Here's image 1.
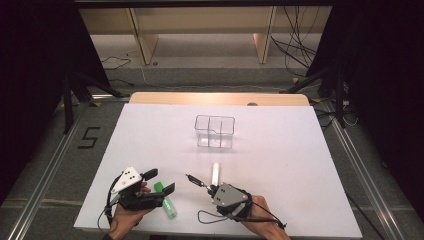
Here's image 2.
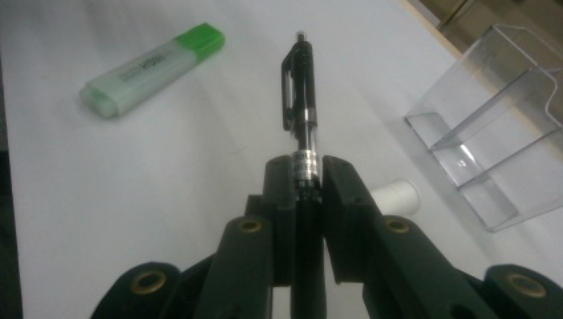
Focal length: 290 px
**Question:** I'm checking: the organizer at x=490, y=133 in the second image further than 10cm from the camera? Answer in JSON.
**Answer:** {"estimate": true}

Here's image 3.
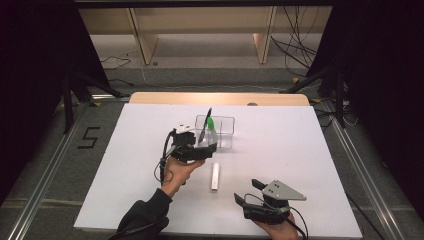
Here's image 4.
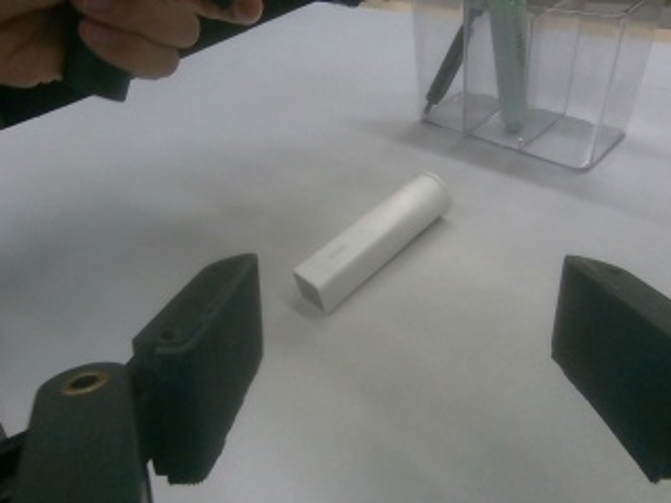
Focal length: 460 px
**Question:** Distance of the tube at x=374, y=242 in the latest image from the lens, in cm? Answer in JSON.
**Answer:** {"estimate_cm": 21.2}

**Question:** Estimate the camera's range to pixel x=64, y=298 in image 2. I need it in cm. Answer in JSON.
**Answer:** {"estimate_cm": 12.1}

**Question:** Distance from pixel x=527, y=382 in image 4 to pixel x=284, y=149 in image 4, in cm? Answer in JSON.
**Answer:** {"estimate_cm": 23.1}

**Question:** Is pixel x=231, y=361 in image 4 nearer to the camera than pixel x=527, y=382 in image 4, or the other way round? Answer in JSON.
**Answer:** {"estimate": "pixel x=231, y=361 in image 4"}

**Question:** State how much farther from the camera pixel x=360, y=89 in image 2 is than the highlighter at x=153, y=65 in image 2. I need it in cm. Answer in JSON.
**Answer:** {"estimate_cm": 9.4}

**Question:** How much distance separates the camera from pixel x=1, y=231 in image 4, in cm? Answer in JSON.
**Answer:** {"estimate_cm": 31.0}

